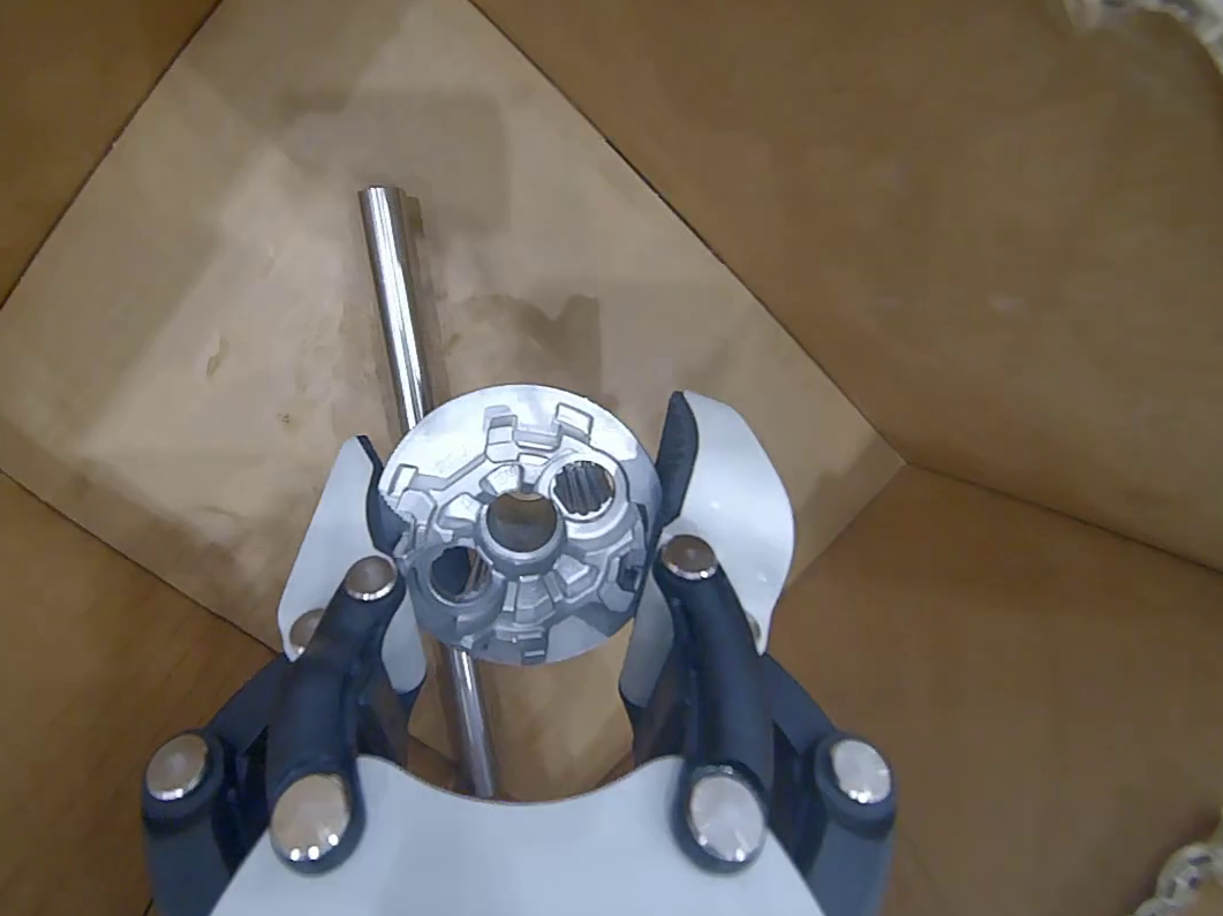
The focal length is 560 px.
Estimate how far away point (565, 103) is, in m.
0.176
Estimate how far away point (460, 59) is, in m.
0.170
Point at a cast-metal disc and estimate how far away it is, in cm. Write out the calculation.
Location: (512, 544)
Endpoints: (495, 387), (560, 659)
Apparent size = √((560 - 495)² + (659 - 387)²) = 280 px
Real size ≈ 5.6 cm
Depth = focal length · real size / apparent size = 560 · 5.6 / 280 = 11.2 cm
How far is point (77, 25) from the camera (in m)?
0.122
